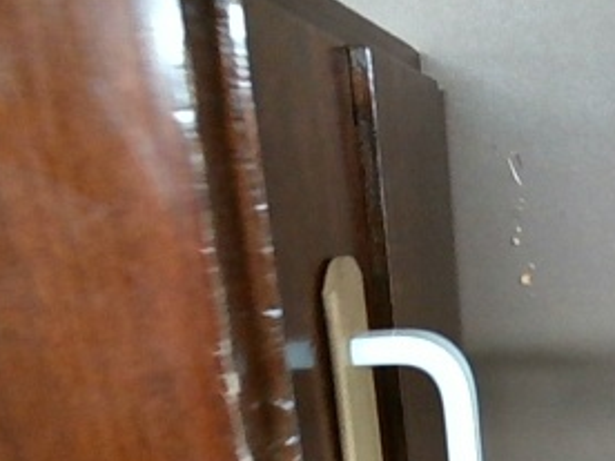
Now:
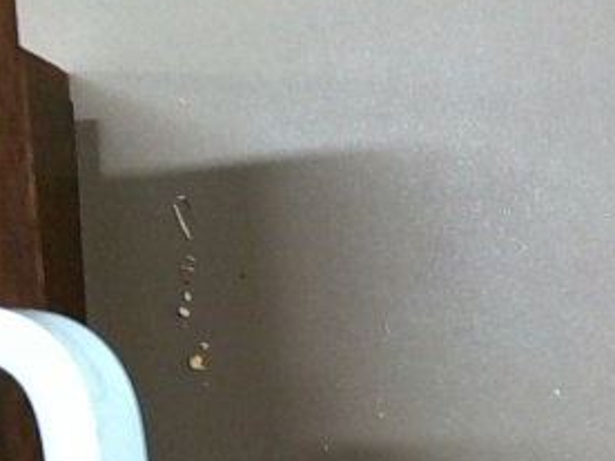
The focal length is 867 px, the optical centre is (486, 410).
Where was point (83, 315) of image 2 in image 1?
[445, 247]
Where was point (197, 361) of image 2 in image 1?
[526, 279]
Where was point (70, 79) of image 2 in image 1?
[423, 57]
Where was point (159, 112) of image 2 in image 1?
[496, 85]
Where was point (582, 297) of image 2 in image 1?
out of view
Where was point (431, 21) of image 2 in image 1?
out of view
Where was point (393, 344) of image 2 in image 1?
out of view
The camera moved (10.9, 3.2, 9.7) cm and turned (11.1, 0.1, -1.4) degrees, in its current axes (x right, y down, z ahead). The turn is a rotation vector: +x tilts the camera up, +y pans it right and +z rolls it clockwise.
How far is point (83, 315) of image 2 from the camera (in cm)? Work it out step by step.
Same point in image 1: (445, 247)
Lens distortion: small
With the camera's turn undone = (445, 247) rotated by (-11.1, -0.1, 1.4) degrees = (446, 416)
Shift in x = 446 − 83 = 363 px
Pixels from centre = 446 − 486 = -40 px
Depth = (focal length × move right − pixels from centre × move ahead) / shift = (867 × 10.9 − (-40) × 9.7) / 363 = (9450.3 − (-388)) / 363 = 9838.3 / 363 = 27.1 cm
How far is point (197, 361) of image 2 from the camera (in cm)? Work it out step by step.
Same point in image 1: (526, 279)
Lens distortion: small
With the camera's turn undone = (526, 279) rotated by (-11.1, -0.1, 1.4) degrees = (525, 449)
Shift in x = 525 − 197 = 328 px
Pixels from centre = 525 − 486 = 39 px
Depth = (focal length × move right − pixels from centre × move ahead) / shift = (867 × 10.9 − 39 × 9.7) / 328 = (9450.3 − 378.3) / 328 = 9072 / 328 = 27.7 cm
